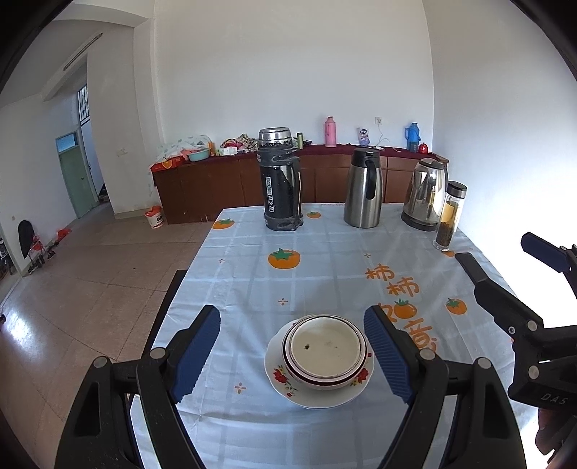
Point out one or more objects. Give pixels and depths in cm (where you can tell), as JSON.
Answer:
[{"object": "counter", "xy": [252, 289], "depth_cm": 52.9}, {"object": "glass tea bottle", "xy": [449, 216]}, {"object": "dark red rim band", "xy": [326, 352]}, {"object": "shiny steel kettle", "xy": [426, 194], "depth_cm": 66.0}]

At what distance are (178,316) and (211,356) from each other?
150mm

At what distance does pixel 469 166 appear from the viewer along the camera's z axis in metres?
1.611

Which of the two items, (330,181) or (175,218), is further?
(175,218)

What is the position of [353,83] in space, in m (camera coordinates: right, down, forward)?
(0.746, -1.950, 2.011)

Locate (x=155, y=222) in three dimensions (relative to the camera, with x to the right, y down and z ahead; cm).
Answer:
(-193.1, -36.7, 272.3)

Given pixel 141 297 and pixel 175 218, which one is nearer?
pixel 141 297

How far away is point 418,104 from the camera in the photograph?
6.589ft

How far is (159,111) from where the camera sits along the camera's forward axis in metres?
2.256

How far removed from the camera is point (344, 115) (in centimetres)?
226.4

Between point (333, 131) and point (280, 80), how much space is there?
0.908m

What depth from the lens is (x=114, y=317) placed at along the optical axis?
1435mm

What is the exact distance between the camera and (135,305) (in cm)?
155.7

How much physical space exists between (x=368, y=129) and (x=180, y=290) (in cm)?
267.9

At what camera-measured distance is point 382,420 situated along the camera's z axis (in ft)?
0.830

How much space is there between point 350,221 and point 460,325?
499mm

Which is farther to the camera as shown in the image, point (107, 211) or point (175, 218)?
point (107, 211)

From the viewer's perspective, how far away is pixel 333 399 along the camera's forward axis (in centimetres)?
27.2
